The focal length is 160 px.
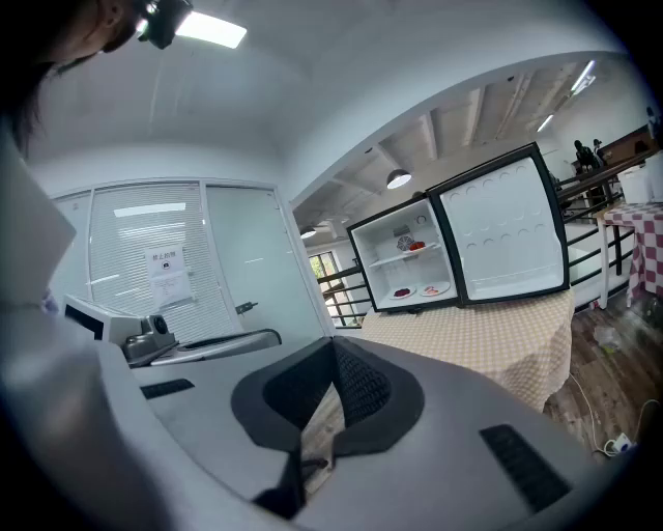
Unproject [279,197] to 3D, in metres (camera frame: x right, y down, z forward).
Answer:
(-0.737, -0.876, 1.957)

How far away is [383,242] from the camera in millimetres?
886

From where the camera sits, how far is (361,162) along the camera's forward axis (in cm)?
361.6

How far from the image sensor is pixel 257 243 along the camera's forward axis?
5.296 feet

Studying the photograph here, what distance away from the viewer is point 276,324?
59.67 inches

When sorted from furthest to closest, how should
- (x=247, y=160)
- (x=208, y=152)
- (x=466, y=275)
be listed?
(x=247, y=160) > (x=208, y=152) > (x=466, y=275)

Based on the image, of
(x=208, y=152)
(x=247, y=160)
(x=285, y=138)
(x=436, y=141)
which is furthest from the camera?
(x=436, y=141)

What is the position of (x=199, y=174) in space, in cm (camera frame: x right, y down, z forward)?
(-143.1, -93.6, 123.3)

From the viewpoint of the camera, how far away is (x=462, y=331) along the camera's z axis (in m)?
0.403

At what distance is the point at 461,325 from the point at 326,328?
165.8 centimetres

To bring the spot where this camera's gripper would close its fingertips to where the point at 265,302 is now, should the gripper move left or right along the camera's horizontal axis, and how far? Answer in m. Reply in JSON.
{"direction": "left", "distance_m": 0.690}

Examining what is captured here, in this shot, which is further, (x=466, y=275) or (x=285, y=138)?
(x=285, y=138)

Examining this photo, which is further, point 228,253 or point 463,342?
point 228,253

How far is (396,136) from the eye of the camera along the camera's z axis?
2890 mm

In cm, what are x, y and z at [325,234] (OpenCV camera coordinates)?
(-24.5, -82.7, 460.0)

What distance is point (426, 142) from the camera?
312.1cm

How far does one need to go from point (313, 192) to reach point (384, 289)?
1742 millimetres

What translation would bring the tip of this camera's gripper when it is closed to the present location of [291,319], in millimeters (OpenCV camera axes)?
(-467, 585, 1556)

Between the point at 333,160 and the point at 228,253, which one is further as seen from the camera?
the point at 333,160

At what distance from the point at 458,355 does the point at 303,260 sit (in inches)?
70.14

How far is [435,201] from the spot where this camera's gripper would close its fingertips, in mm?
589

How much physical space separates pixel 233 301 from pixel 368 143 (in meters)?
2.043

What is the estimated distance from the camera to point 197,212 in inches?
46.87

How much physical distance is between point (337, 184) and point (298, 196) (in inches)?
98.30

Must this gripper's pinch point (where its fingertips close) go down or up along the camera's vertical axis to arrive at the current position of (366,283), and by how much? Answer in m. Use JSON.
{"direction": "down", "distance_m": 0.052}

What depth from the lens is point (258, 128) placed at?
1.967 metres

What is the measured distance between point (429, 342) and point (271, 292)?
1507 millimetres
